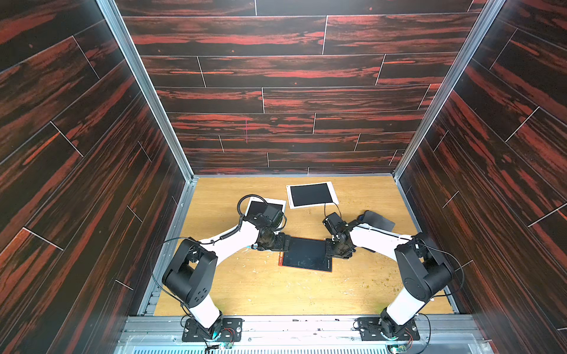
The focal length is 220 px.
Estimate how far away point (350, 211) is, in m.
1.079
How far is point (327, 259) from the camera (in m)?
0.910
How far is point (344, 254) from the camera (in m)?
0.828
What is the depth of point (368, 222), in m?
0.971
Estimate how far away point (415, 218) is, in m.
1.102
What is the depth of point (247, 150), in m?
1.114
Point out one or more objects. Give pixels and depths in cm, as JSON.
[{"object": "red drawing tablet", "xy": [308, 255], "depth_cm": 90.9}, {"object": "aluminium front rail", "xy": [262, 335], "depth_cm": 74.7}]
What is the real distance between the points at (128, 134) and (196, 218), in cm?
44.6
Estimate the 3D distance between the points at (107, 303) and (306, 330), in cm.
65.8
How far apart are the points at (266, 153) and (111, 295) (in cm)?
83.5
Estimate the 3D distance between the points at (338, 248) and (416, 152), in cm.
69.5
